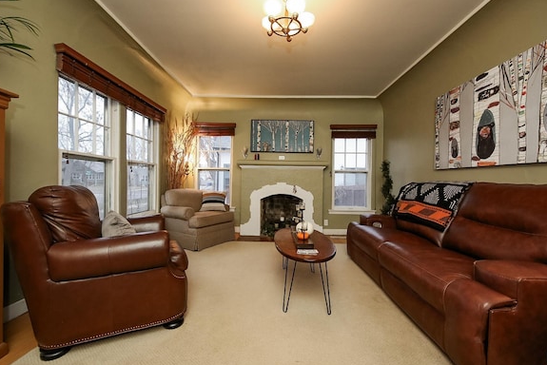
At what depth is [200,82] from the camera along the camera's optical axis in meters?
3.93

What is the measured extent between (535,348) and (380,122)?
13.8 ft

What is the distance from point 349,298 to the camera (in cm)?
205

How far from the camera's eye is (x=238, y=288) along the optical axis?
7.32ft

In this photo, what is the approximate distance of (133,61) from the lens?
2910mm

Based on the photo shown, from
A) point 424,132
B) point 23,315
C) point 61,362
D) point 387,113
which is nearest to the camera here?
point 61,362

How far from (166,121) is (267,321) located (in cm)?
353

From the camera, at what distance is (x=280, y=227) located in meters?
4.66

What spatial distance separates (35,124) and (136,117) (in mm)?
1511

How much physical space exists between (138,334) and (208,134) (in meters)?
3.73

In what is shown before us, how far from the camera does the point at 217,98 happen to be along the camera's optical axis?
15.2ft

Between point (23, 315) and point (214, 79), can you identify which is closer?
point (23, 315)

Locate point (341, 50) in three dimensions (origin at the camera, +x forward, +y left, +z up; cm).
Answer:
(292, -88, 170)

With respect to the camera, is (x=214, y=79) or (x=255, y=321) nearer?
(x=255, y=321)

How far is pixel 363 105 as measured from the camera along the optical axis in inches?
181

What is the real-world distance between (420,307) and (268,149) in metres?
3.65

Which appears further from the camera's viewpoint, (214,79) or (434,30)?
(214,79)

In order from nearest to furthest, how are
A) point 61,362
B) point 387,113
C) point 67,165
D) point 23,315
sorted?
point 61,362, point 23,315, point 67,165, point 387,113

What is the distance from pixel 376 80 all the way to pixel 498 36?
1.73 meters

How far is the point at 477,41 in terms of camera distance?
2323 mm

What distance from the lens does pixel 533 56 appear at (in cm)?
179

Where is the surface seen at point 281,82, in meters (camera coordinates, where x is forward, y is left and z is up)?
(3.83, -0.13, 1.70)

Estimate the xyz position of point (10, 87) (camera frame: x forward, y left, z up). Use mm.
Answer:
(1670, 1920, 692)
